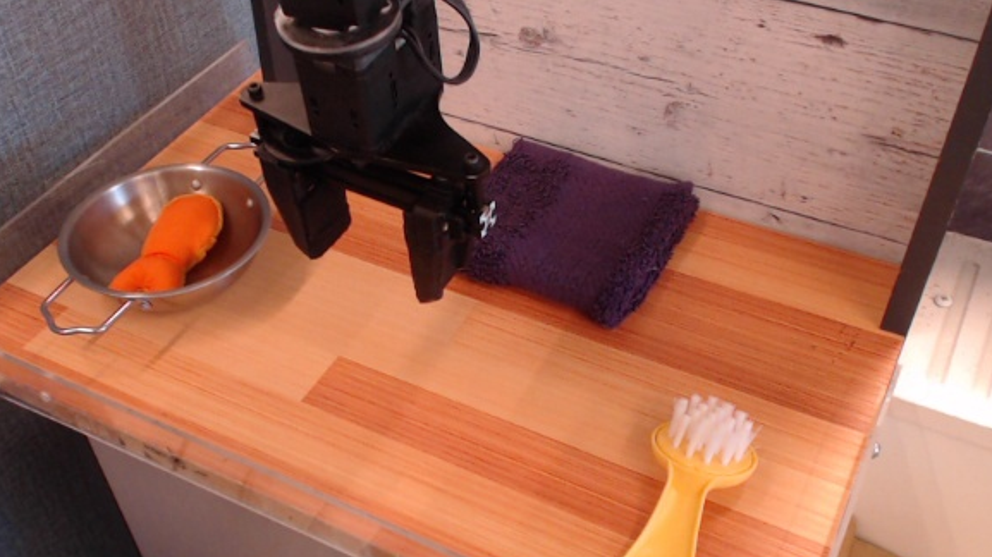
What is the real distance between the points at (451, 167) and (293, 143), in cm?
7.3
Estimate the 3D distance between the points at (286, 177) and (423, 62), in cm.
6.7
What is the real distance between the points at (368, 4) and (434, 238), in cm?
8.1
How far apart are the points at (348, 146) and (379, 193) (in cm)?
2.6
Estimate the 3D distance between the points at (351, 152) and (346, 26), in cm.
4.7
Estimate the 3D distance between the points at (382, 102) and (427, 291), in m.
0.07
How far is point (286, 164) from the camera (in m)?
0.38
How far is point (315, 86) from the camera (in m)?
0.34
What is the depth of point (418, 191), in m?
0.36
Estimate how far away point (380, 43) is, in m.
0.33
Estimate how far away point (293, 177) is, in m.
0.38
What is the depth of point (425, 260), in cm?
37.1
